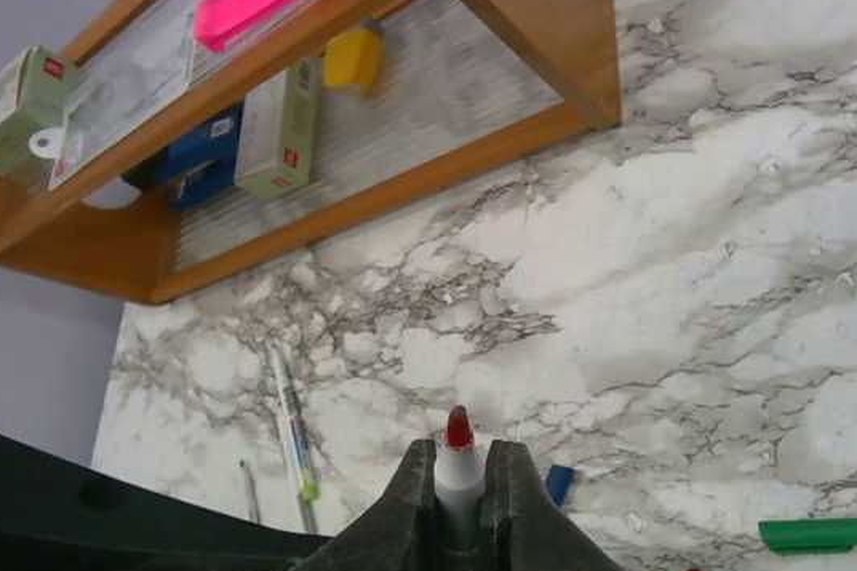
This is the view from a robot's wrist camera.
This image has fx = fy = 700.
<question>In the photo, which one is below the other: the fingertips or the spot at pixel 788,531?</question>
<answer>In the photo, the spot at pixel 788,531 is below the fingertips.</answer>
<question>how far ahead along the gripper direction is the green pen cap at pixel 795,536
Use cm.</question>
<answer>I'd say 5.1 centimeters.</answer>
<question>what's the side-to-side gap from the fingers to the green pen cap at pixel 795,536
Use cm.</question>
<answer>13.1 centimeters right, roughly.</answer>
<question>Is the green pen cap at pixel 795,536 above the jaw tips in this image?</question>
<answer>No.</answer>
